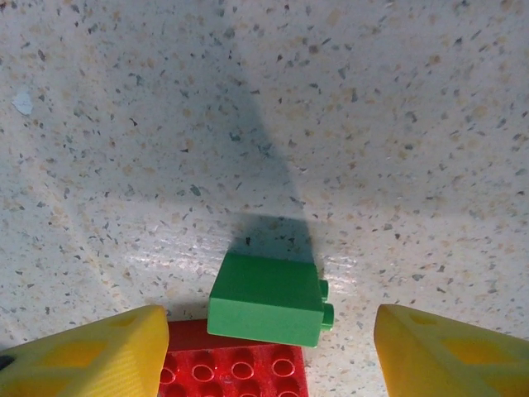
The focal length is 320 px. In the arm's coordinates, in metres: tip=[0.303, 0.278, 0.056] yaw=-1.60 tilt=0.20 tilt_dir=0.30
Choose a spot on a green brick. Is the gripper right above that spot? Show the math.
Green brick: at (269, 298)
Where the gripper would land: (273, 288)
Offset right in the picture: about -0.001 m
Offset up in the picture: about -0.002 m
Picture right, in the arm's axes = (cos(yaw), sin(yaw)) = (cos(-1.60), sin(-1.60)) = (-0.029, -1.000)
Picture up, in the arm's axes = (-sin(yaw), cos(yaw)) = (1.000, -0.029)
Move = offset right * picture right + offset up * picture up = -0.001 * (-0.029, -1.000) + (-0.002) * (1.000, -0.029) = (-0.002, 0.001) m
Goal = tip + move = (0.303, 0.278) + (-0.002, 0.001) = (0.301, 0.279) m
Length of the move = sqrt((-0.002)^2 + 0.001^2) = 0.002 m
Lined up (within 0.02 m)? 0.002 < 0.02, so yes
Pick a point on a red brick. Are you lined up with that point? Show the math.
Red brick: at (236, 368)
Where the gripper would land: (273, 288)
Offset right in the picture: about -0.015 m
Offset up in the picture: about -0.038 m
Picture right, in the arm's axes = (cos(yaw), sin(yaw)) = (cos(-1.60), sin(-1.60)) = (-0.029, -1.000)
Picture up, in the arm's axes = (-sin(yaw), cos(yaw)) = (1.000, -0.029)
Move = offset right * picture right + offset up * picture up = -0.015 * (-0.029, -1.000) + (-0.038) * (1.000, -0.029) = (-0.038, 0.016) m
Goal = tip + move = (0.303, 0.278) + (-0.038, 0.016) = (0.265, 0.294) m
Length of the move = sqrt((-0.038)^2 + 0.016^2) = 0.041 m
Lined up (within 0.02 m)? 0.041 >= 0.02, so no
